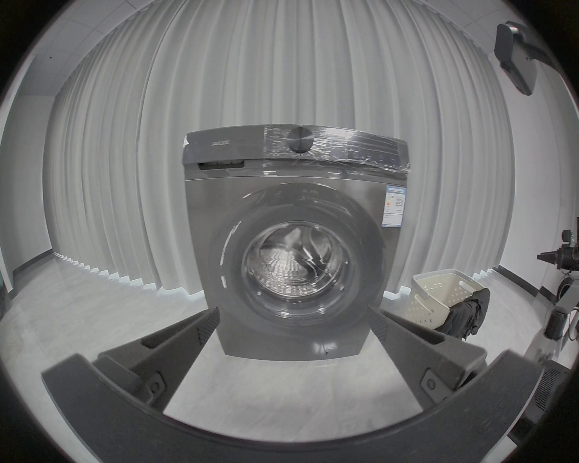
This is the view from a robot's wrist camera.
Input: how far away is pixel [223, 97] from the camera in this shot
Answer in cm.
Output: About 68.0 cm.
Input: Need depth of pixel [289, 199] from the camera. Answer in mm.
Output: About 345 mm.
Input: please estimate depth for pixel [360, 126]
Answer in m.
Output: About 0.660 m.
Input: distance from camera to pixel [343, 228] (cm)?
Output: About 36.3 cm.
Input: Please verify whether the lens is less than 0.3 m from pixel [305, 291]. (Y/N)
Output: N.
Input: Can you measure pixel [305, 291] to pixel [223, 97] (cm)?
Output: About 107.9 cm.
